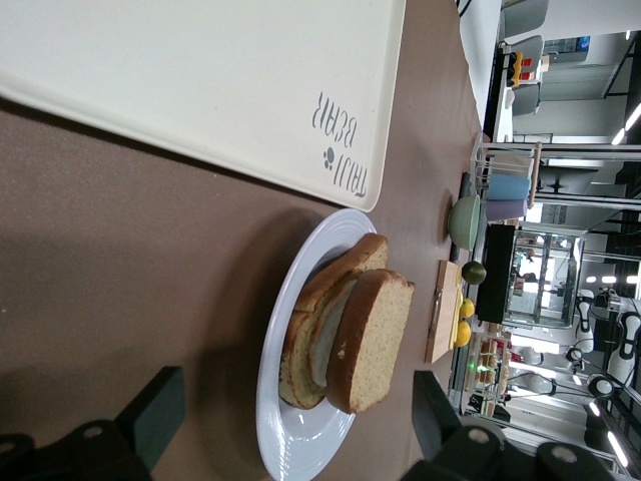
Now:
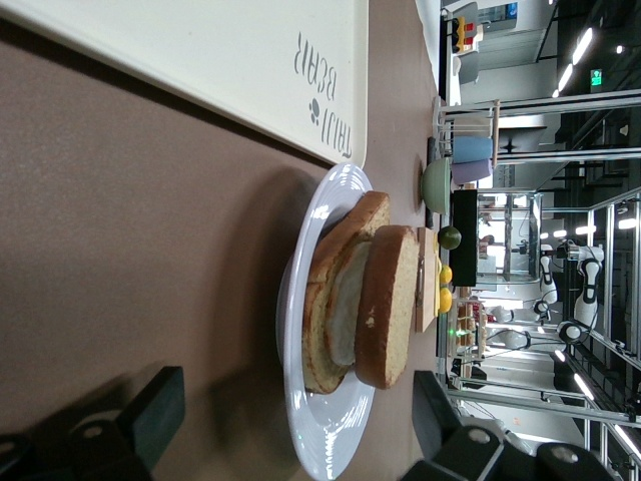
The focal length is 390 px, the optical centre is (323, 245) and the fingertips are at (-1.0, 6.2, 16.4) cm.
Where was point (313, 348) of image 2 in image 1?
[294, 367]
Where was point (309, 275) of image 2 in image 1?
[297, 305]
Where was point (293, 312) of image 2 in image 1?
[273, 337]
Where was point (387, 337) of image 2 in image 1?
[354, 369]
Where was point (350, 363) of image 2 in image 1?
[329, 385]
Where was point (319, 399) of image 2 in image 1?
[296, 413]
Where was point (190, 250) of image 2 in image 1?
[194, 276]
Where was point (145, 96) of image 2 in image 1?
[169, 158]
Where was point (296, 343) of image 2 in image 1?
[274, 363]
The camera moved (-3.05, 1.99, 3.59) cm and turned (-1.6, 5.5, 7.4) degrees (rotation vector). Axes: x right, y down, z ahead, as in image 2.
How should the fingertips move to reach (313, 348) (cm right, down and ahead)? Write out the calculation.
Same point in image 1: (294, 367)
Lens distortion: small
With the camera's turn undone = (294, 367) rotated by (1.6, -5.5, -7.4) degrees = (272, 361)
Parallax in x = 272 − 313 = -41 px
Pixels from centre = 272 − 323 = -51 px
Depth = (focal length × move right − pixels from centre × move ahead) ÷ parallax = (390 × (-3.05) − (-51) × 3.59) ÷ (-41) = (-1189.5 − (-183.09)) ÷ (-41) = -1006.41 ÷ (-41) = 24.5 cm
Right of the camera = (x − centre x) × depth ÷ focal length = (313 − 323) × 24.5 ÷ 390 = -0.6 cm
Down from the camera = (y − centre y) × depth ÷ focal length = (348 − 245) × 24.5 ÷ 390 = 6.5 cm
From the fingertips = (right, down, depth) − fingertips = (-0.6, 6.5, 24.5) − (-1.0, 6.2, 16.4) = (0.4, 0.3, 8.1) cm
Between the fingers? no
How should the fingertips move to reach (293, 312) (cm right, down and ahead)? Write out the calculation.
Same point in image 1: (273, 337)
Lens distortion: small
With the camera's turn undone = (273, 337) rotated by (1.6, -5.5, -7.4) degrees = (247, 335)
Parallax in x = 247 − 293 = -46 px
Pixels from centre = 247 − 323 = -76 px
Depth = (focal length × move right − pixels from centre × move ahead) ÷ parallax = (390 × (-3.05) − (-76) × 3.59) ÷ (-46) = (-1189.5 − (-272.84)) ÷ (-46) = -916.66 ÷ (-46) = 19.9 cm
Right of the camera = (x − centre x) × depth ÷ focal length = (293 − 323) × 19.9 ÷ 390 = -1.5 cm
Down from the camera = (y − centre y) × depth ÷ focal length = (312 − 245) × 19.9 ÷ 390 = 3.4 cm
From the fingertips = (right, down, depth) − fingertips = (-1.5, 3.4, 19.9) − (-1.0, 6.2, 16.4) = (-0.5, -2.8, 3.5) cm
Between the fingers? no
